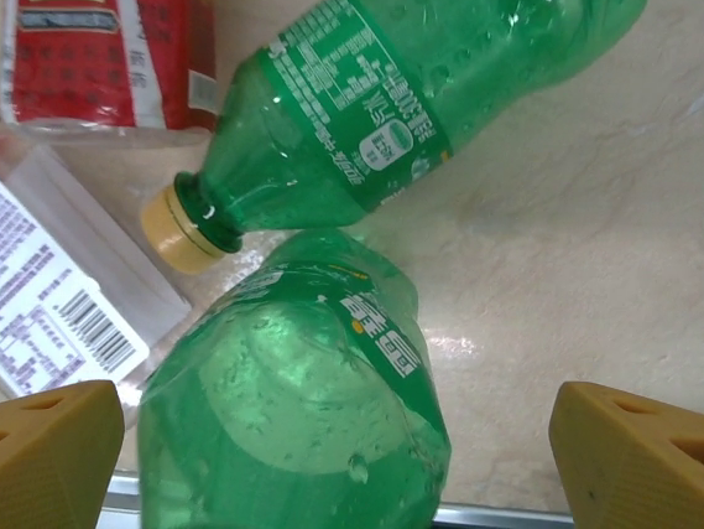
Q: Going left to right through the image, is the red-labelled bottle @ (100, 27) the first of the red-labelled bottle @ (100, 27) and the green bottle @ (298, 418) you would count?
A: yes
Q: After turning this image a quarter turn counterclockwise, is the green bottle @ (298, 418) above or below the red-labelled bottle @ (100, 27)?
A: above
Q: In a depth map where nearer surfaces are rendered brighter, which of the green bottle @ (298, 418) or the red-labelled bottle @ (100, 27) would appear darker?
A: the red-labelled bottle
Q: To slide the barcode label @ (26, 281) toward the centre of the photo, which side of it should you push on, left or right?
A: left
